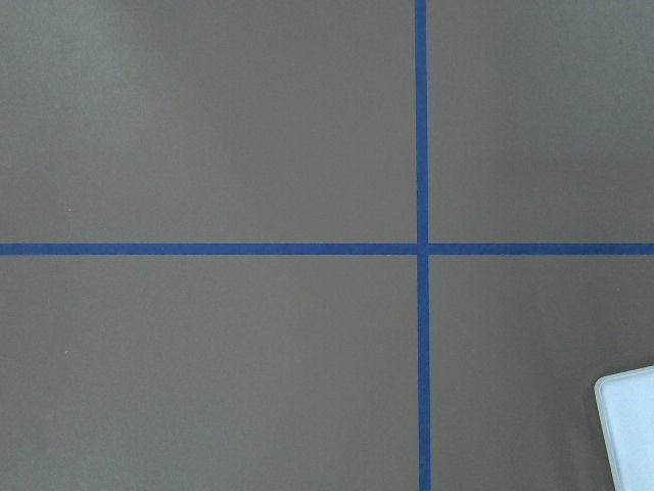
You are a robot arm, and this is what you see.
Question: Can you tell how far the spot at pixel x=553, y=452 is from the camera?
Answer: 15.9 in

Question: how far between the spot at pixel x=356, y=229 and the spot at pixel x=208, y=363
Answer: 6.8 in

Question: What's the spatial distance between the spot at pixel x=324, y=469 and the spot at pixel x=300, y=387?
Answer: 2.8 in

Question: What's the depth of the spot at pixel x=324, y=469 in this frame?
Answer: 15.9 in

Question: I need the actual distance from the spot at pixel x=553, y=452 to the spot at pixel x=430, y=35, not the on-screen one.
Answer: 14.8 in

